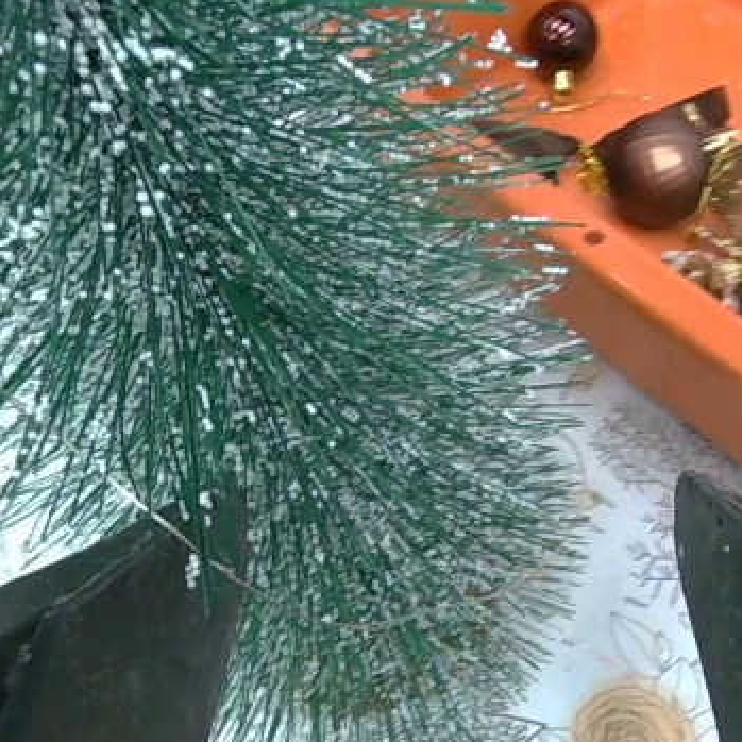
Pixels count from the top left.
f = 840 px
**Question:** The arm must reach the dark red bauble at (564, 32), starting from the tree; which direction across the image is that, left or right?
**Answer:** Right

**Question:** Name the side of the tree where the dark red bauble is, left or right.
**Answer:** Right

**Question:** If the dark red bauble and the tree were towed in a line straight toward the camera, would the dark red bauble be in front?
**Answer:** No

